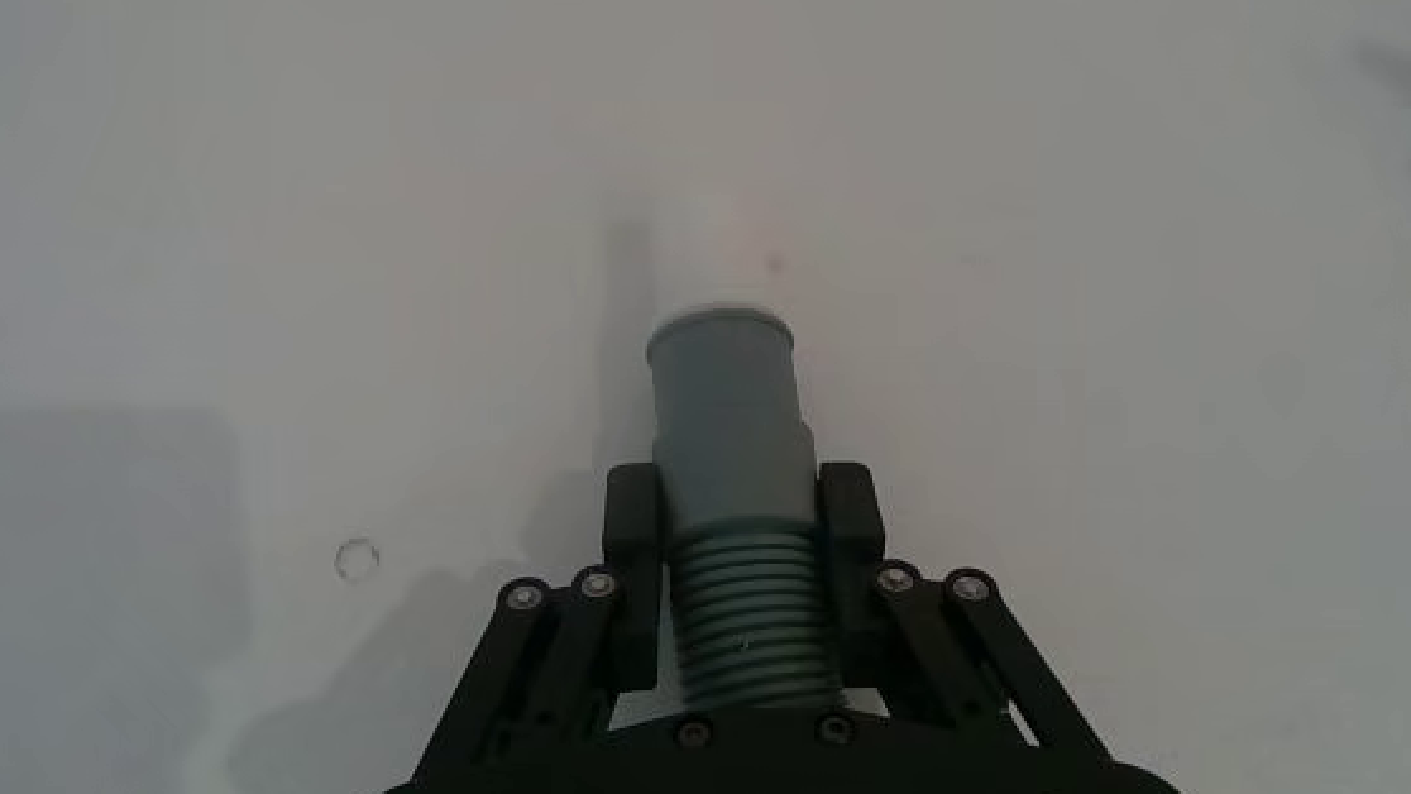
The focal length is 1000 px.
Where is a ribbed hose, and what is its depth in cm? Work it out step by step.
Pixel: (742, 625)
Edges: (667, 519), (816, 502)
Size in the image = sqrt((816 - 667)^2 + (519 - 502)^2) = 150 px
Physical size ≈ 2.3 cm
Distance = focal length * physical size / size in the image = 1000 * 2.3 / 150 = 15.3 cm
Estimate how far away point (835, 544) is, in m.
0.15
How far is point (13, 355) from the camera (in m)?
0.18
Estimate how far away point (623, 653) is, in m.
0.14
